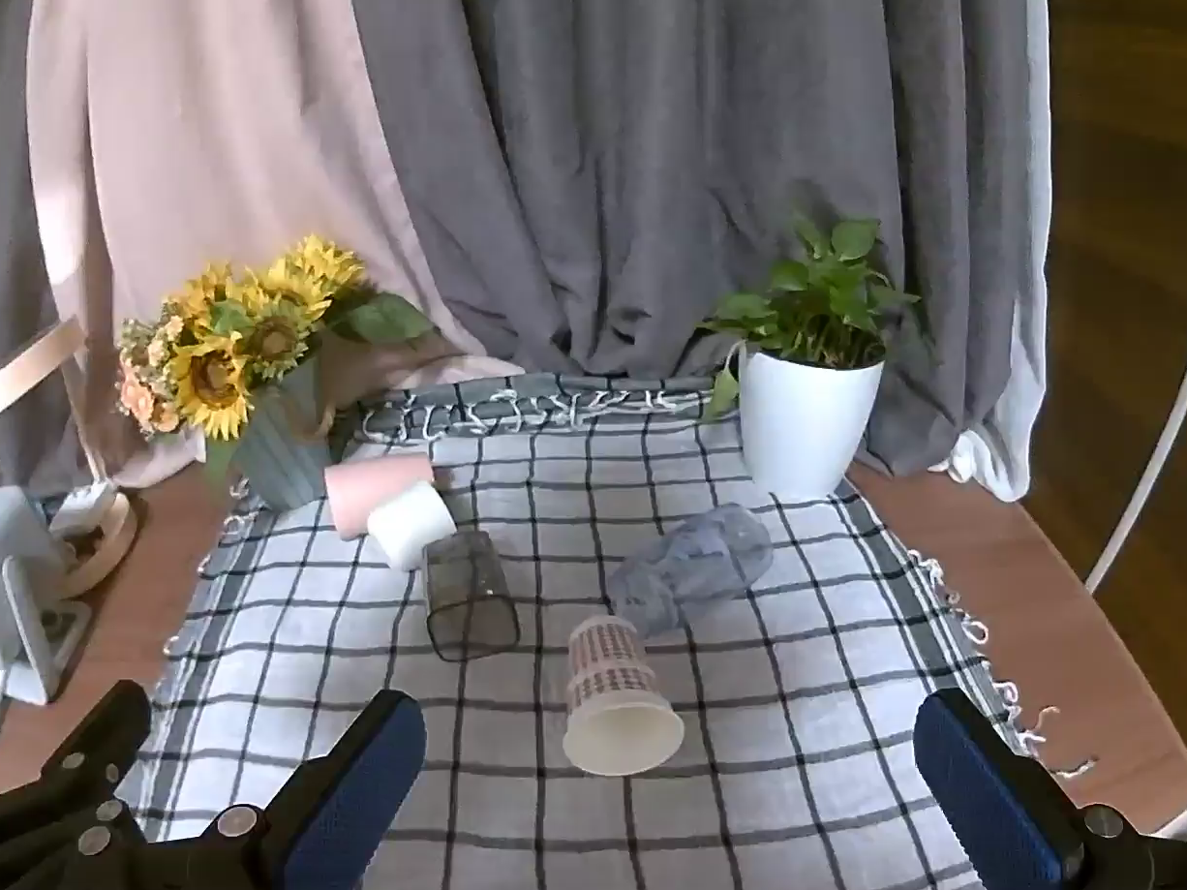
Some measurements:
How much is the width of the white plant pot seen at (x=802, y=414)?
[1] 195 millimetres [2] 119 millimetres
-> 2
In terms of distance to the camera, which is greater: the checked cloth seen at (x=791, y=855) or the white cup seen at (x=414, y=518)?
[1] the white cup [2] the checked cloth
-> 1
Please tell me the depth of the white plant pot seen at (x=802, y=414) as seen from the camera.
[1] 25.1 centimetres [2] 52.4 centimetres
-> 2
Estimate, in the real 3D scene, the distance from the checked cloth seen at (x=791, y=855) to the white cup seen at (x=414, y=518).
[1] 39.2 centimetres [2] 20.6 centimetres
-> 1
